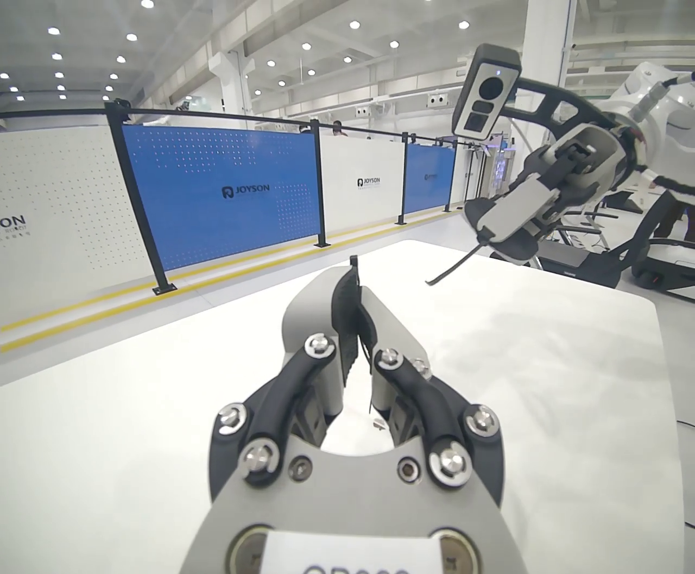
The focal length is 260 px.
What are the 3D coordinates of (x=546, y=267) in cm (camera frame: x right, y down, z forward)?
(74.3, -7.7, 98.5)

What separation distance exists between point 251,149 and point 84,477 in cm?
219.0

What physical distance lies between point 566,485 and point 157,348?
484mm

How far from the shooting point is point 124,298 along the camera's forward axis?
1664 millimetres

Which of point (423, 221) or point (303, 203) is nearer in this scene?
point (303, 203)

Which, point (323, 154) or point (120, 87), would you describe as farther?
point (120, 87)

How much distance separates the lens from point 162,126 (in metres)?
1.493

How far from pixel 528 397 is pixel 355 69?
7896 mm

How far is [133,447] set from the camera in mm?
222

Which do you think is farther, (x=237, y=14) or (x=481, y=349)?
(x=237, y=14)

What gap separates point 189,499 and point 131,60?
9.488m

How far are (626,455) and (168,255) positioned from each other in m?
2.185

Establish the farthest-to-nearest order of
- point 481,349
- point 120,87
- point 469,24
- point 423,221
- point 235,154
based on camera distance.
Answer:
point 120,87 → point 469,24 → point 423,221 → point 235,154 → point 481,349

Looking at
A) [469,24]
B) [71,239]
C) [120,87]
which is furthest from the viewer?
[120,87]

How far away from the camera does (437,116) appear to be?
19.638 feet

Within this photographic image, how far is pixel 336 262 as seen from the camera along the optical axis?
2.342 metres

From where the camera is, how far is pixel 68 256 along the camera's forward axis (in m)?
1.366

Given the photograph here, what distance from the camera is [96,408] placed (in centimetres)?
25.8

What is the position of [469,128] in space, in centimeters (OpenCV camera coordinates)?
(10.4, -14.4, 22.9)

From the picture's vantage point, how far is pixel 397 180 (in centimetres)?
322.1

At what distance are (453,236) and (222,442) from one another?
319.5 cm

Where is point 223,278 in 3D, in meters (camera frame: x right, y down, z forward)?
(-1.019, -0.067, 2.000)

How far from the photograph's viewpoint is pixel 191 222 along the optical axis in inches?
70.05
